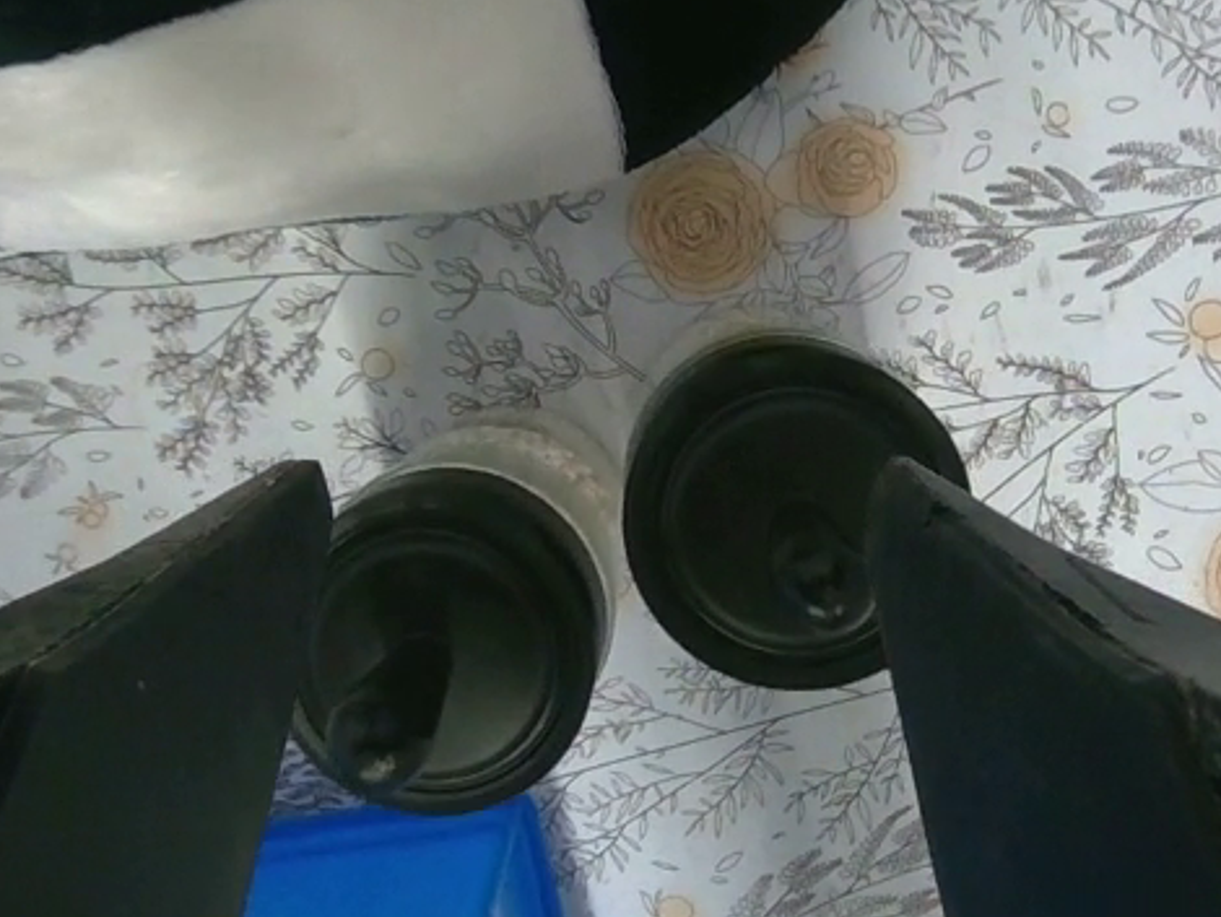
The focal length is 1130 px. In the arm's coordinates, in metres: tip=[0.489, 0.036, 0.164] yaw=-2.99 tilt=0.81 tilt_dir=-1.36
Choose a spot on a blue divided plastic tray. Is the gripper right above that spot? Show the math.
Blue divided plastic tray: pixel (377, 884)
Where the gripper would land: (639, 375)
Offset right in the picture ≈ -0.063 m
Offset up in the picture ≈ -0.121 m
Picture right, in the arm's axes = (cos(yaw), sin(yaw)) = (cos(-2.99), sin(-2.99)) = (-0.989, -0.151)
Picture up, in the arm's axes = (-sin(yaw), cos(yaw)) = (0.151, -0.989)
Move = offset right · picture right + offset up · picture up = -0.063 · (-0.989, -0.151) + (-0.121) · (0.151, -0.989) = (0.044, 0.129) m
Goal = tip + move = (0.489, 0.036) + (0.044, 0.129) = (0.533, 0.165) m
Length of the move = √(0.044² + 0.129²) = 0.136 m
Lined up (within 0.02 m)? 0.136 ≥ 0.02, so no
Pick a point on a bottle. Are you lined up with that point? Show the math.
Bottle: pixel (775, 422)
Where the gripper would land: (639, 375)
Offset right in the picture ≈ 0.028 m
Offset up in the picture ≈ 0.002 m
Picture right, in the arm's axes = (cos(yaw), sin(yaw)) = (cos(-2.99), sin(-2.99)) = (-0.989, -0.151)
Picture up, in the arm's axes = (-sin(yaw), cos(yaw)) = (0.151, -0.989)
Move = offset right · picture right + offset up · picture up = 0.028 · (-0.989, -0.151) + 0.002 · (0.151, -0.989) = (-0.027, -0.006) m
Goal = tip + move = (0.489, 0.036) + (-0.027, -0.006) = (0.462, 0.030) m
Length of the move = √((-0.027)² + (-0.006)²) = 0.028 m
Lined up (within 0.02 m)? 0.028 ≥ 0.02, so no
